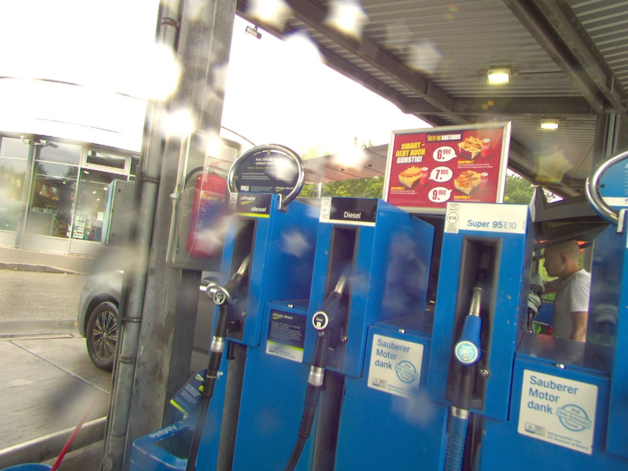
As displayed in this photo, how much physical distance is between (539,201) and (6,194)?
7598 cm

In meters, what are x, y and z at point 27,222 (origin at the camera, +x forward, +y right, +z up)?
(13.19, -9.58, 0.40)

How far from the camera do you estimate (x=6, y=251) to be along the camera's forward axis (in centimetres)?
1142

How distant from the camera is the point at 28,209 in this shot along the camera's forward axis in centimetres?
1318

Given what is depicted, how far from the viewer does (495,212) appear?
1194mm

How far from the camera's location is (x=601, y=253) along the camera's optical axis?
1.11m

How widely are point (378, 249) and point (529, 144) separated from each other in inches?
22.1

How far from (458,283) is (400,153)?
3.64 ft

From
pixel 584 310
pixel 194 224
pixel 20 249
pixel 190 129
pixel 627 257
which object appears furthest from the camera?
pixel 20 249

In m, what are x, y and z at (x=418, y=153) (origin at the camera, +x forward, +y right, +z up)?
(1.31, 0.35, 0.27)

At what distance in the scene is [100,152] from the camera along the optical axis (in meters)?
13.5

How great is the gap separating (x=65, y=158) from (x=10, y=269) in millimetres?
8549

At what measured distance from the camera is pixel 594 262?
1236 millimetres

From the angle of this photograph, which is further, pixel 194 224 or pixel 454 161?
pixel 194 224

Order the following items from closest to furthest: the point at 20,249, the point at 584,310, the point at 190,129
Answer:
the point at 584,310 < the point at 190,129 < the point at 20,249

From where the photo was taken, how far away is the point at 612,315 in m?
1.29

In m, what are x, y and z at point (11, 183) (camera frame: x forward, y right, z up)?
(17.74, -13.53, 2.22)

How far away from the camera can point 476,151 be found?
124 centimetres

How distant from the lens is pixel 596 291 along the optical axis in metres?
1.15

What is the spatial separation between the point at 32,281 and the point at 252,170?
904cm

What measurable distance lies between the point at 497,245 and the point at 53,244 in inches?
601

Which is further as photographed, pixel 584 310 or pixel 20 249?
pixel 20 249
